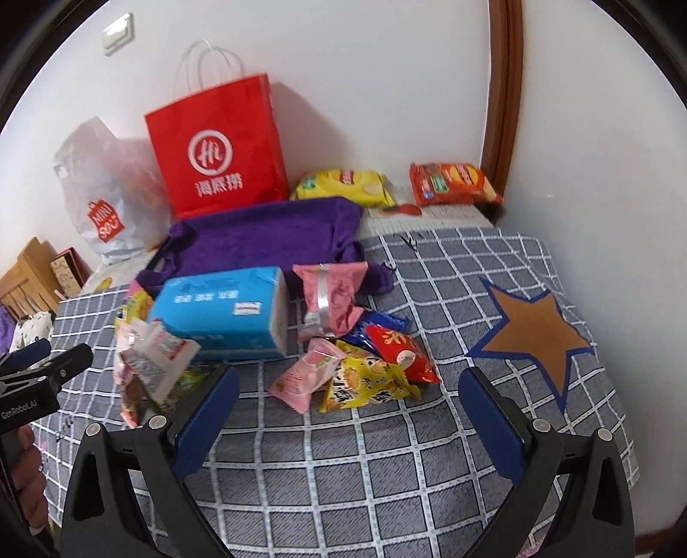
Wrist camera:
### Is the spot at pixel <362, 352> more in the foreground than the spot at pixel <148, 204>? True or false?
True

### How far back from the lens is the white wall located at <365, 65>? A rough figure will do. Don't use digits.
Thirty-seven centimetres

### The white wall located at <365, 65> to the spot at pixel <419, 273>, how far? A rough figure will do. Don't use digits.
Forty-one centimetres

